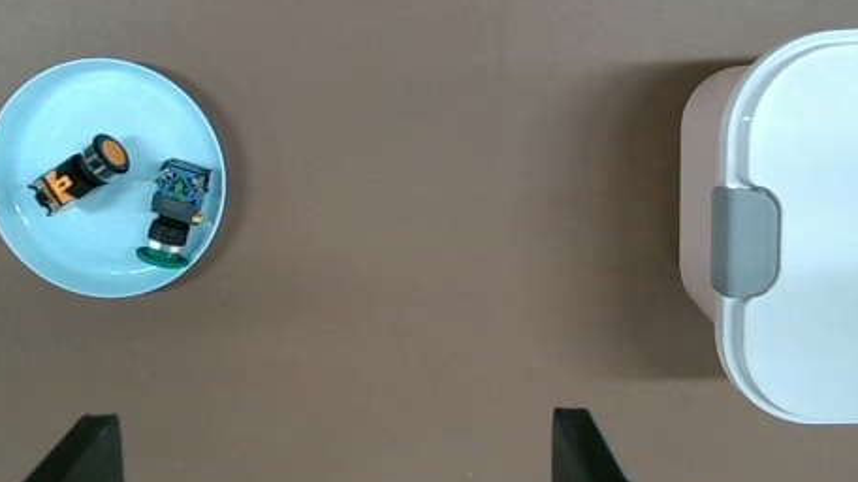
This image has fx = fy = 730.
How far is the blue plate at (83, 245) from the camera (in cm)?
56.7
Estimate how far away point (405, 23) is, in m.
0.55
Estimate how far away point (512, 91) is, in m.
0.56
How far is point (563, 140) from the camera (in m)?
0.56
